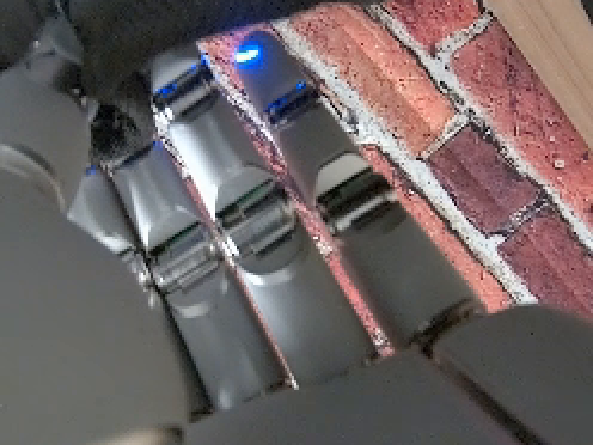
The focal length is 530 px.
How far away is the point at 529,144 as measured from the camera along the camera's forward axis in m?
0.516

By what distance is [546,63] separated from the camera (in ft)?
1.600

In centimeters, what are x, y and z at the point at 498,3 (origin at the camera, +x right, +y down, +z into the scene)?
(15.9, -16.3, 49.2)

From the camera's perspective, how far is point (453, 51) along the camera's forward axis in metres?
0.514

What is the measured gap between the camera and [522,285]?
20.50 inches

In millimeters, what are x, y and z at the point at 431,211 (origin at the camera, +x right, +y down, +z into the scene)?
(115, -7, 511)

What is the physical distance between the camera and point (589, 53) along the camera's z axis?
0.434m

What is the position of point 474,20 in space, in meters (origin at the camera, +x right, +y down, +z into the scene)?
(0.147, -0.159, 0.515)

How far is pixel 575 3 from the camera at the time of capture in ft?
1.347

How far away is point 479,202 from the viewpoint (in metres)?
0.515

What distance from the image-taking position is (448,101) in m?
0.512

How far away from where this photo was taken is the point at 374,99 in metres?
0.508
